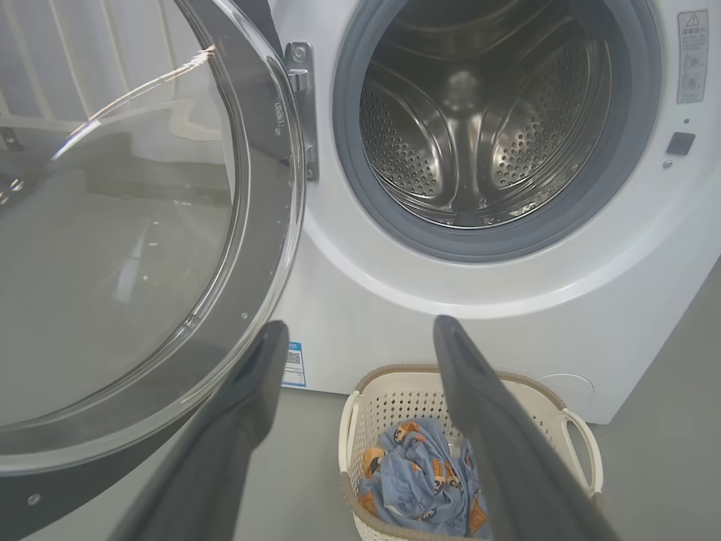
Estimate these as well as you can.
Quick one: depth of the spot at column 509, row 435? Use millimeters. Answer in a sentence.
Measured from the camera, the spot at column 509, row 435 is 76 millimeters away.
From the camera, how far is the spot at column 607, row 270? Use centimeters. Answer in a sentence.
The camera is separated from the spot at column 607, row 270 by 43.6 centimeters.
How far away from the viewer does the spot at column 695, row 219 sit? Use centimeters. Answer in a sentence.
The spot at column 695, row 219 sits 37.8 centimeters from the camera.
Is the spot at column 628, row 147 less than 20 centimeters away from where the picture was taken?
no
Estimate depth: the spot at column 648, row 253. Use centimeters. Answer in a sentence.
The spot at column 648, row 253 is at a depth of 40.9 centimeters.
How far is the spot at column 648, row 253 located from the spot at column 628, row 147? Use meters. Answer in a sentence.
From the spot at column 648, row 253 to the spot at column 628, row 147 it is 0.127 meters.
